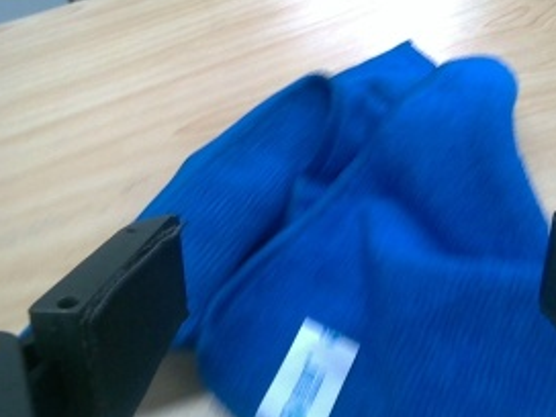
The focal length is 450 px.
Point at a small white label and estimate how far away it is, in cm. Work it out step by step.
Pixel: (295, 409)
Edge pixels: (278, 374), (333, 401)
Span in the image = √((333 - 278)² + (401 - 374)²) = 61 px
Physical span ≈ 2.0 cm
Depth = focal length · physical span / span in the image = 450 · 2.0 / 61 = 14.8 cm
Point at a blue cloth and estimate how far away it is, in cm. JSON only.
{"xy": [354, 205], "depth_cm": 17.8}
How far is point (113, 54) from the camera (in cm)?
28.6
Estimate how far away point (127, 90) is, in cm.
26.1
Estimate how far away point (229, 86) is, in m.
0.255
